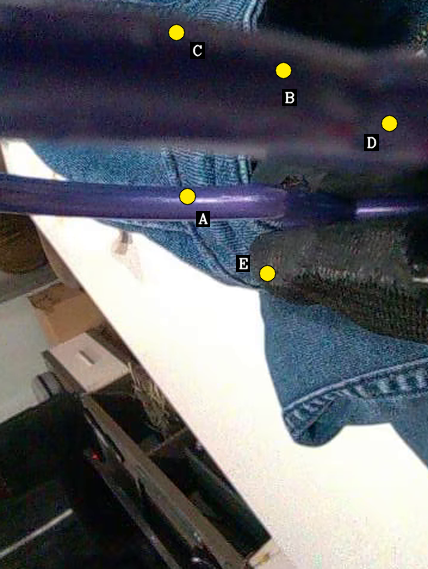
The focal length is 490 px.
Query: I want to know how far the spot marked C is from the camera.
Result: 5.9 centimetres
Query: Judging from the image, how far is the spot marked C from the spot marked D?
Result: 3.0 centimetres
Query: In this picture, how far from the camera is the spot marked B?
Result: 6.0 centimetres
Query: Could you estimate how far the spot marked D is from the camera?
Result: 6.2 centimetres
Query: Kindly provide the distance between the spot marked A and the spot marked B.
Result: 2.5 centimetres
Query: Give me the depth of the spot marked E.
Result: 7.8 centimetres
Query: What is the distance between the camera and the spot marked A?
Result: 7.6 centimetres
